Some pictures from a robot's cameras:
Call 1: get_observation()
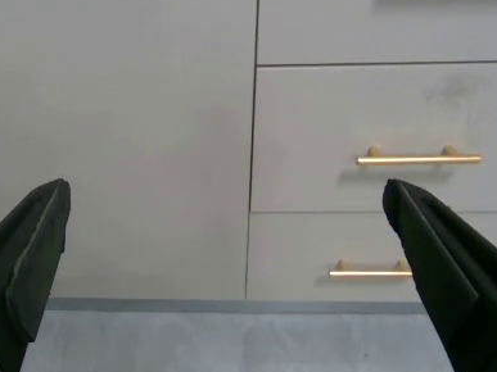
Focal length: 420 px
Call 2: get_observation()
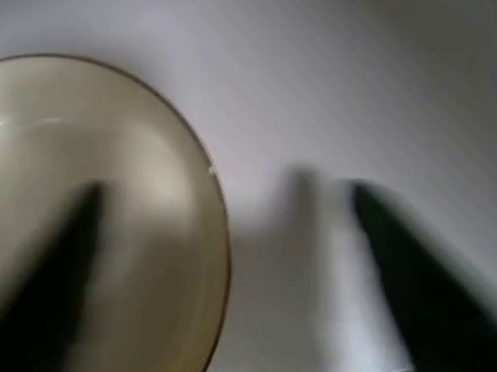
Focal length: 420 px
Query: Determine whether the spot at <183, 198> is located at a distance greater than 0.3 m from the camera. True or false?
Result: false
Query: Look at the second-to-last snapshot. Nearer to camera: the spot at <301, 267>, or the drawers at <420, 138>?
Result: the drawers at <420, 138>
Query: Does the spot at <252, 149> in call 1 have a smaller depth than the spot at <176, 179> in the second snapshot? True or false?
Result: false
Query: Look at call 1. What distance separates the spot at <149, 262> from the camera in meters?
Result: roughly 0.716 m
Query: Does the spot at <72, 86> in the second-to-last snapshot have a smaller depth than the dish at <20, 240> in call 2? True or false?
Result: false
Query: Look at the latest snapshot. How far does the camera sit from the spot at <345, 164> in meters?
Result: roughly 0.164 m
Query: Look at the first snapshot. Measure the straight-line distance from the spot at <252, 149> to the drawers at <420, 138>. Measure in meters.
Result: roughly 0.213 m
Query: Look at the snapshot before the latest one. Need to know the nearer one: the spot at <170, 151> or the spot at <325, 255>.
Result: the spot at <170, 151>
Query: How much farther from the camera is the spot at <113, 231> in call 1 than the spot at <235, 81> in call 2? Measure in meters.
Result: 0.479 m
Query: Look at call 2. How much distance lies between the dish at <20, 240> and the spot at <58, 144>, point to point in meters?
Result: roughly 0.039 m
